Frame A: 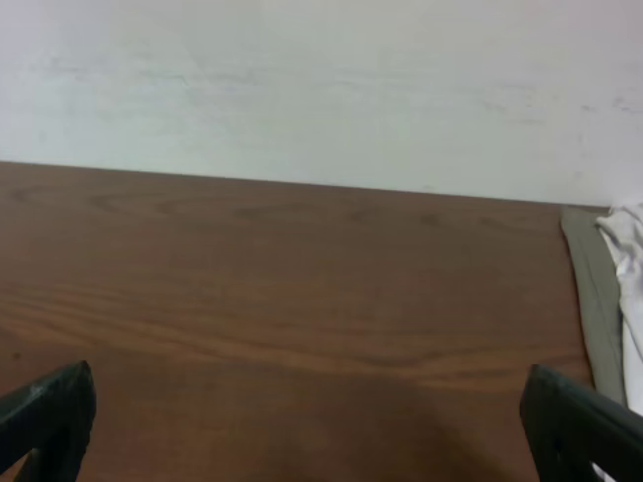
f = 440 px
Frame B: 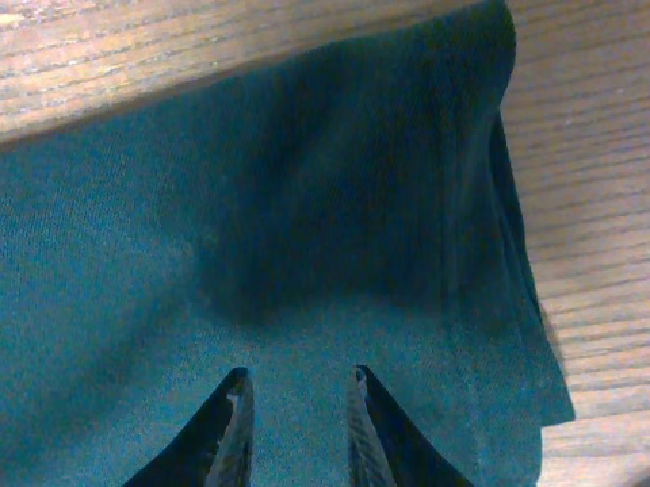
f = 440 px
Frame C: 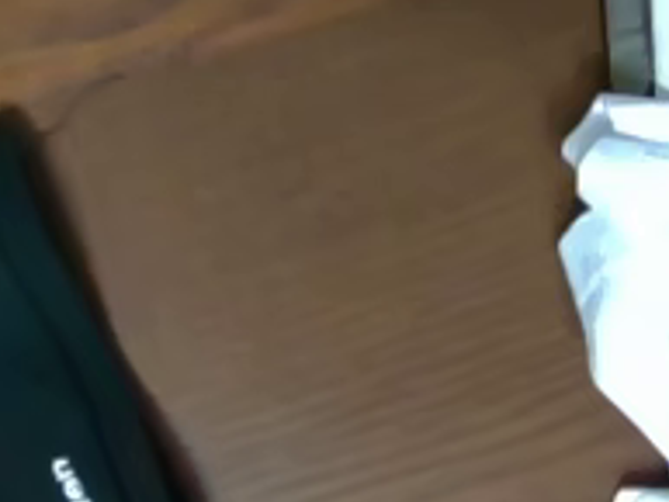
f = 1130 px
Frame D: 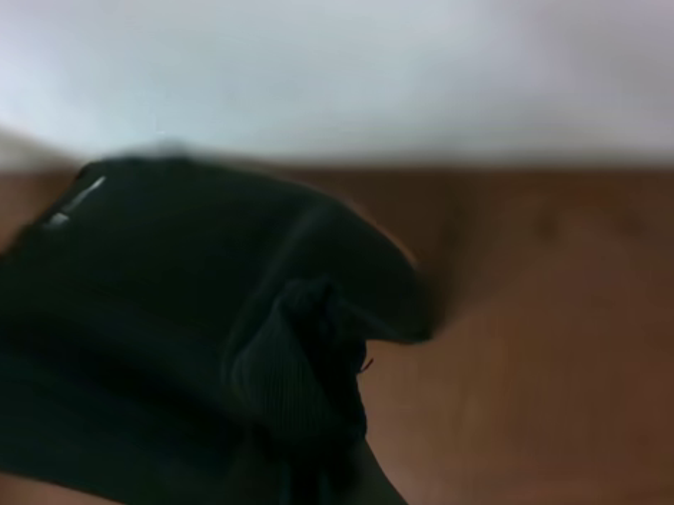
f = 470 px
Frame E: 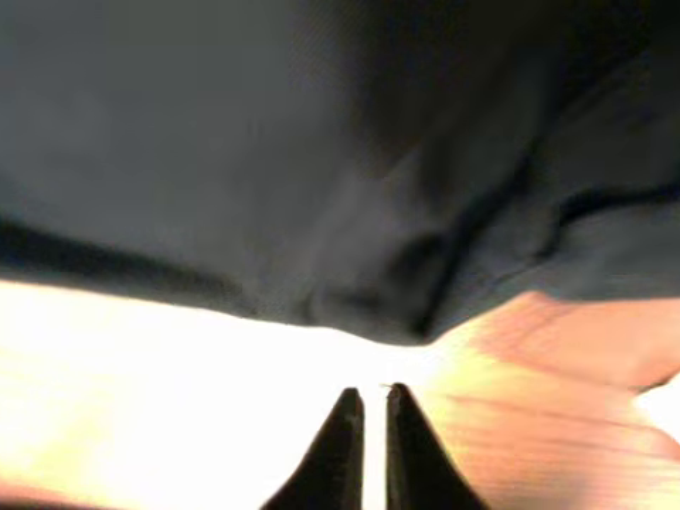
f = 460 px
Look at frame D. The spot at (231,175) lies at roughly 57.0 centimeters from the camera.
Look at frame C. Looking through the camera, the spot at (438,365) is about 34.6 centimeters away.
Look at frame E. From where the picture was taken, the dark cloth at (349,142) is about 10.6 centimeters away.
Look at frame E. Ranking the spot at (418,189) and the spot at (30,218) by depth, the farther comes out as the spot at (30,218).
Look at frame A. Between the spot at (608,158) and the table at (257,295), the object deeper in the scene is the spot at (608,158).
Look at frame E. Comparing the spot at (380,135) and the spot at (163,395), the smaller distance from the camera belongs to the spot at (380,135).
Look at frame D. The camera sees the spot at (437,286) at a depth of 50.1 centimeters.
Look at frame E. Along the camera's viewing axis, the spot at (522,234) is 10.8 centimeters out.
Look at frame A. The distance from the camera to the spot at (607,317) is 38.1 centimeters.
